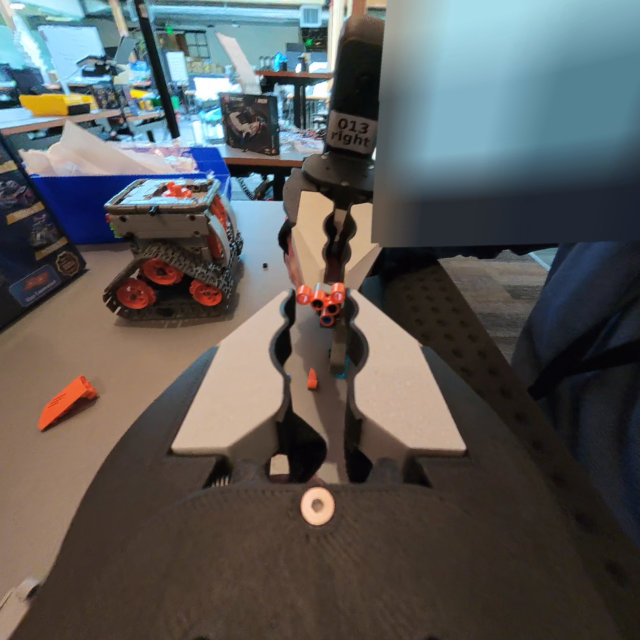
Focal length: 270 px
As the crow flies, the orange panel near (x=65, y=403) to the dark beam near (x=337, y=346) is 22.7 cm.
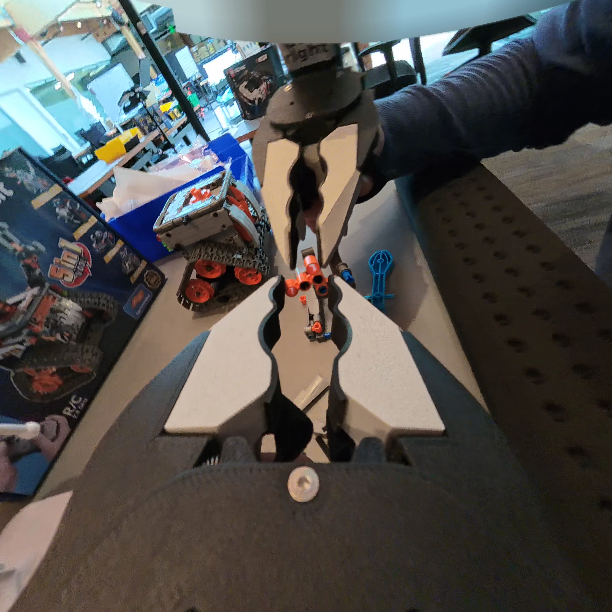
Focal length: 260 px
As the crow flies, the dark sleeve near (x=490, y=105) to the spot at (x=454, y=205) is 9.8 cm.
